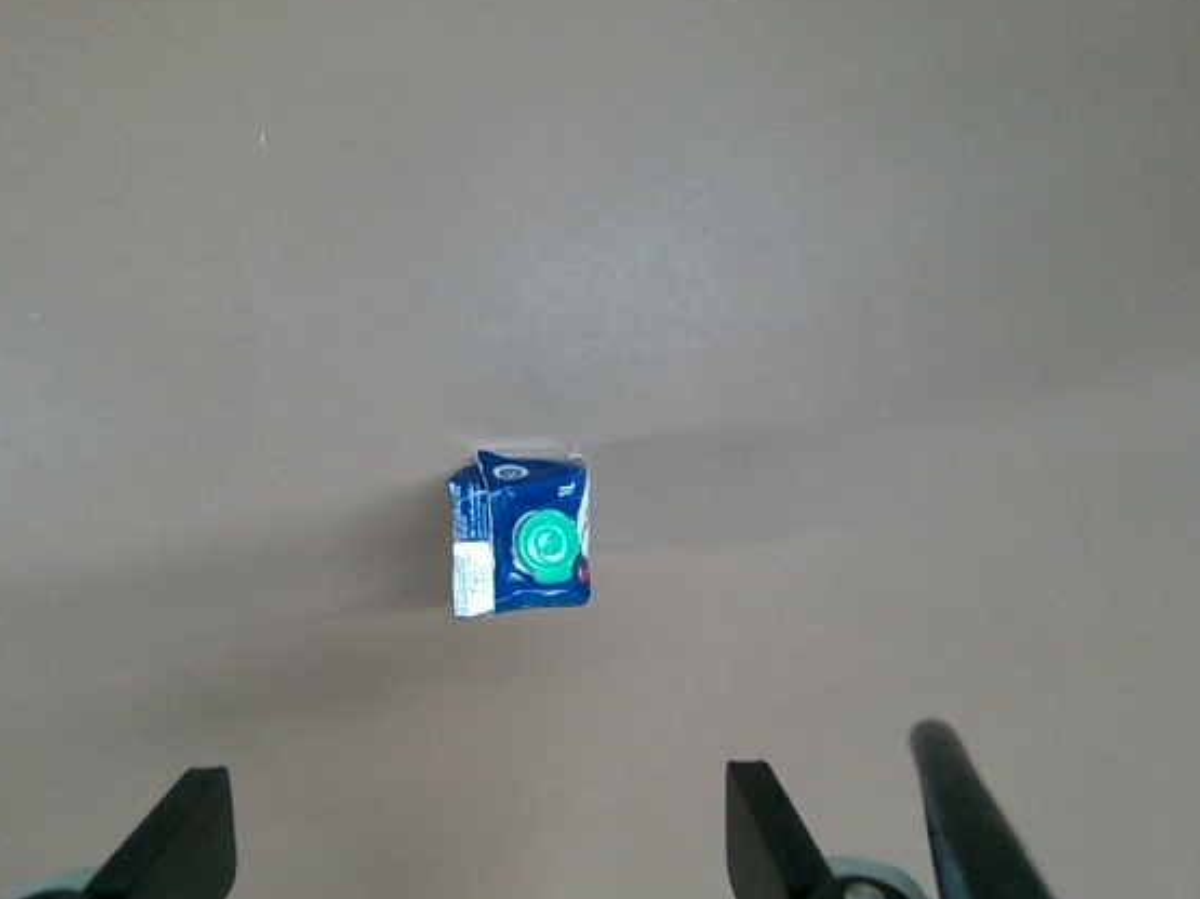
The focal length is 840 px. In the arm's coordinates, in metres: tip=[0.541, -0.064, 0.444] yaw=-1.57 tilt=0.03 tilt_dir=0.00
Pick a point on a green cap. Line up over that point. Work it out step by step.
Green cap: at (545, 543)
Going straight down, the gripper lands at: (508, 547)
Offset right in the picture ~ 0.018 m
Offset up in the picture ~ 0.002 m
Picture right, in the arm's axes = (cos(yaw), sin(yaw)) = (cos(-1.57), sin(-1.57)) = (0.001, -1.000)
Picture up, in the arm's axes = (-sin(yaw), cos(yaw)) = (1.000, 0.001)
Move = offset right * picture right + offset up * picture up = 0.018 * (0.001, -1.000) + 0.002 * (1.000, 0.001) = (0.002, -0.018) m
New position = tip + move = (0.541, -0.064) + (0.002, -0.018) = (0.543, -0.082) m
Length of the move = sqrt(0.002**2 + (-0.018)**2) = 0.018 m
Lined up before the move (within 0.02 m)? 0.018 < 0.02, so yes
